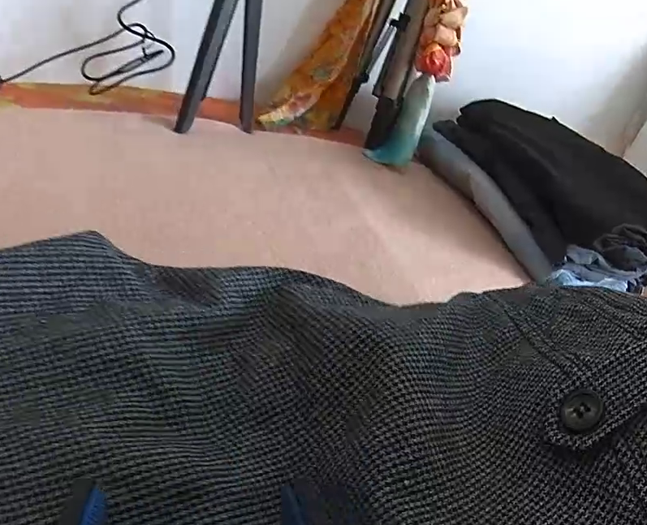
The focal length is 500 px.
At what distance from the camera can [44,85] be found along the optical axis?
398mm

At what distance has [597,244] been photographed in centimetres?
40.5

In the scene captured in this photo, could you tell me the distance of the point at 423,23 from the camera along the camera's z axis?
1.494ft

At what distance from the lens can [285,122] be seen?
483 mm

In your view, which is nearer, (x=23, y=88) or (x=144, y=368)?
(x=144, y=368)

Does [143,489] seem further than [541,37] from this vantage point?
No

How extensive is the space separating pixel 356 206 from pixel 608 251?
232mm

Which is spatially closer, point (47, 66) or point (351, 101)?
point (47, 66)

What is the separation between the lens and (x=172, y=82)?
473 mm

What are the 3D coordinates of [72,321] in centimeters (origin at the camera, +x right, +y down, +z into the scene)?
(-9.6, 2.1, 17.4)

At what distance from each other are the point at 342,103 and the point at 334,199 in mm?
180

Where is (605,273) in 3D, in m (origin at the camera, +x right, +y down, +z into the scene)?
(0.267, -0.005, 0.415)

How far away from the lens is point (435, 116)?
59.5 centimetres

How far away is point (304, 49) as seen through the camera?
0.51 m

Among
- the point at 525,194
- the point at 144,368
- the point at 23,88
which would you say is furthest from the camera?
the point at 525,194

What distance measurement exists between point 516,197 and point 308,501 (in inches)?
17.91

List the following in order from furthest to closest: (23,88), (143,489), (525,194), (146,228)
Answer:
(525,194)
(23,88)
(146,228)
(143,489)

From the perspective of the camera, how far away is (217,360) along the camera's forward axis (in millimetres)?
186

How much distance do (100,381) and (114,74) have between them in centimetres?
38.7

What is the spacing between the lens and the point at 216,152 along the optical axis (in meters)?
0.39

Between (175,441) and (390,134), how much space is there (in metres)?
0.42

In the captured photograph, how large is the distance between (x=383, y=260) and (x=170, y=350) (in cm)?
19.7

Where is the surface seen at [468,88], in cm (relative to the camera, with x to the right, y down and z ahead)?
(19.0, -22.0, 58.5)
